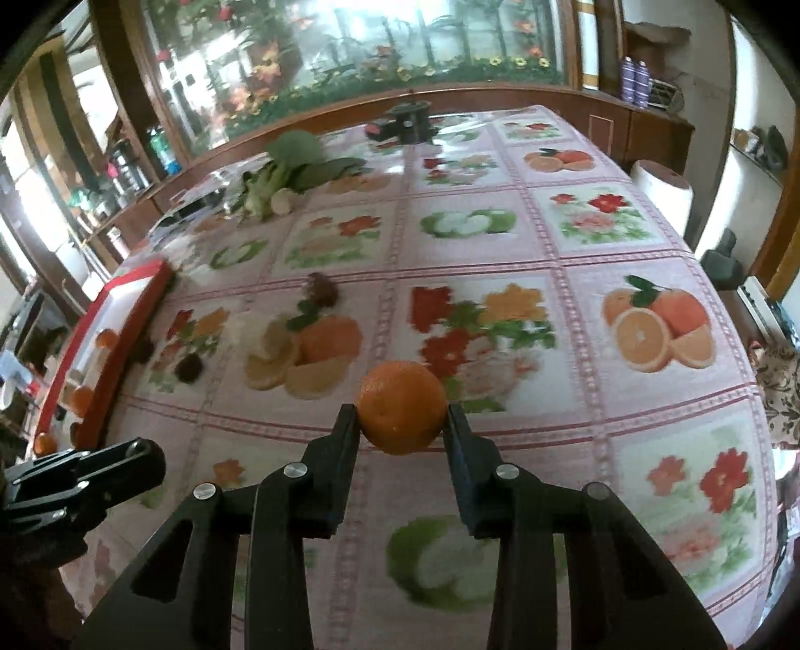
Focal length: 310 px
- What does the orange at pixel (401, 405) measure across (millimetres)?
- Best guess: 33 mm.
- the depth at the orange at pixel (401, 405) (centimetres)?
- Roughly 10.3 cm from the viewpoint.
